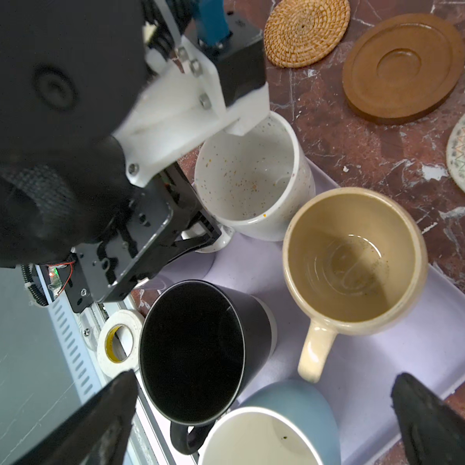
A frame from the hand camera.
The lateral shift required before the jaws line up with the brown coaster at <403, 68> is 5.6 inches right.
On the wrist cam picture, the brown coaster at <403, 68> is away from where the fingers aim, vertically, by 4.3 inches up.
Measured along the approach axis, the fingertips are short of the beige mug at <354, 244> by 5.8 inches.
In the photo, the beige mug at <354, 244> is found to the right of the gripper.
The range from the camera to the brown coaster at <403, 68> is 10.4 inches.
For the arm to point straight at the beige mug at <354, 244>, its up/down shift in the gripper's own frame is 1.0 inches down.
